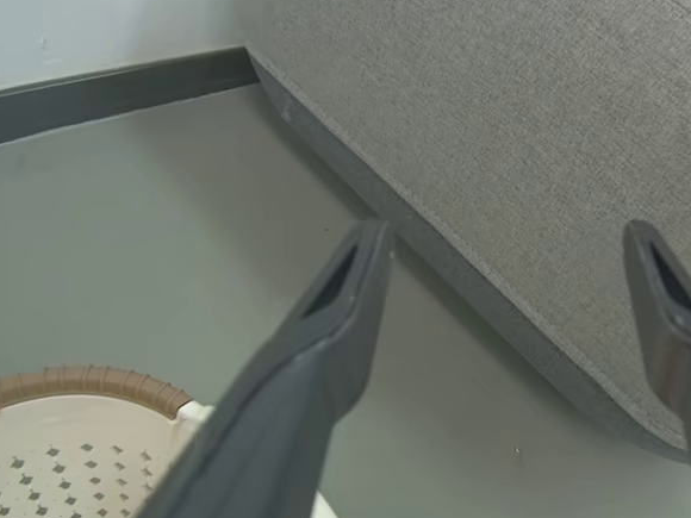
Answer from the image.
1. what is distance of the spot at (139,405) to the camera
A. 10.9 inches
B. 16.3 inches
A.
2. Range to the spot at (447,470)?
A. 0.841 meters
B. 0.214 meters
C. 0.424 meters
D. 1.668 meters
C.
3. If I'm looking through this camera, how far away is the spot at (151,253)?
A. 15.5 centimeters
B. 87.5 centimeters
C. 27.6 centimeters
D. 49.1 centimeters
D.
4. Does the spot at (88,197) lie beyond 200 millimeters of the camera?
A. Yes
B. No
A.
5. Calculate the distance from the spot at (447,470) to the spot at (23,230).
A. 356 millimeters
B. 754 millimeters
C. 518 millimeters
A.
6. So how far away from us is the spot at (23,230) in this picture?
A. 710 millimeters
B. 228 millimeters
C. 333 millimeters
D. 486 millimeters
D.
